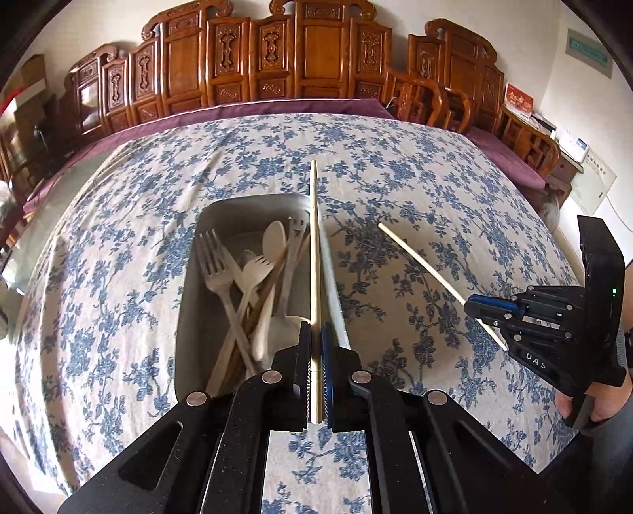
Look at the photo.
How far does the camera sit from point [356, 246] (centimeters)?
27.9

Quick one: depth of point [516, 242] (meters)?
0.311

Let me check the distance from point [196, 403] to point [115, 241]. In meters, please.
0.341

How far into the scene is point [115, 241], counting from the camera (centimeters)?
26.7

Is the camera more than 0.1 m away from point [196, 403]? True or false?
False.

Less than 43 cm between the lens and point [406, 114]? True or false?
False.

